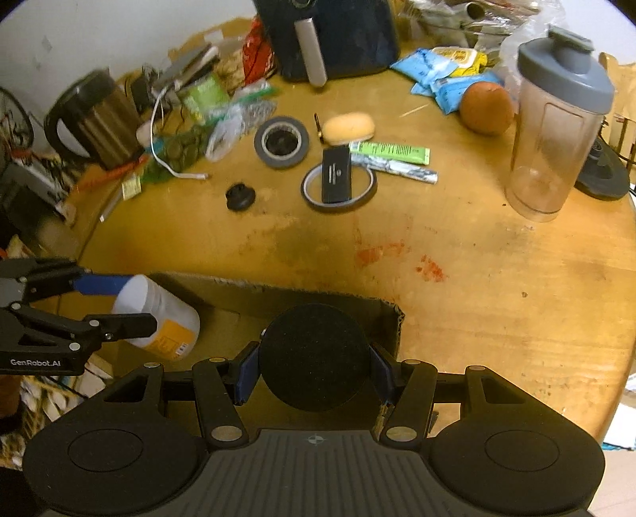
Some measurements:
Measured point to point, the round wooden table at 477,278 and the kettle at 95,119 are 76 centimetres apart.
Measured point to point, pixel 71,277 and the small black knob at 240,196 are 23 centimetres apart.
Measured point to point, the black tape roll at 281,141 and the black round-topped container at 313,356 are 33 centimetres apart.
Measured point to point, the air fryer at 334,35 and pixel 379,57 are 10 centimetres apart.
